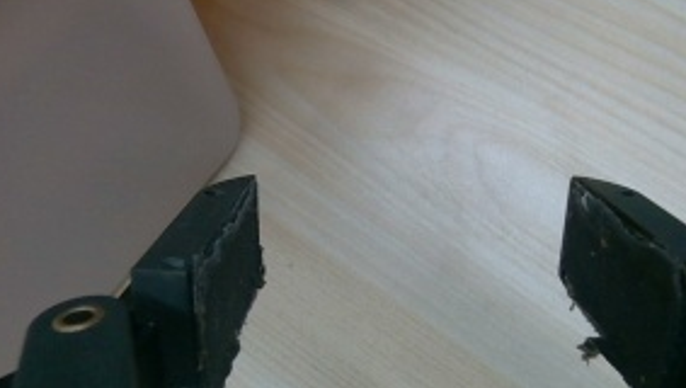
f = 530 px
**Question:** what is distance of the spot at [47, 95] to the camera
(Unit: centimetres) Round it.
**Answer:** about 11 cm

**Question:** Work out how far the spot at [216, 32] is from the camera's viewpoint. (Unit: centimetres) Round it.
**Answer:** about 23 cm

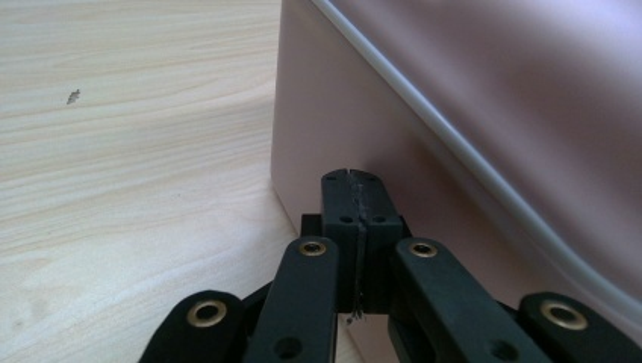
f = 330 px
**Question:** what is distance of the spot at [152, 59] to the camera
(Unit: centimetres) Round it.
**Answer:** about 27 cm

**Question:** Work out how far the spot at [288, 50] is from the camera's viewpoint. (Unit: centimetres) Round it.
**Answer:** about 14 cm

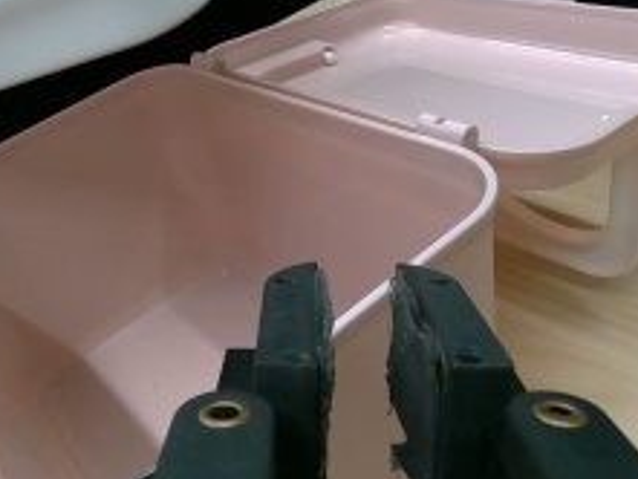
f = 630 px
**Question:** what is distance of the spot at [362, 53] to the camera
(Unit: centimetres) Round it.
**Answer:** about 38 cm

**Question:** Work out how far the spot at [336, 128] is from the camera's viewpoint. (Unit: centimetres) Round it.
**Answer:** about 23 cm

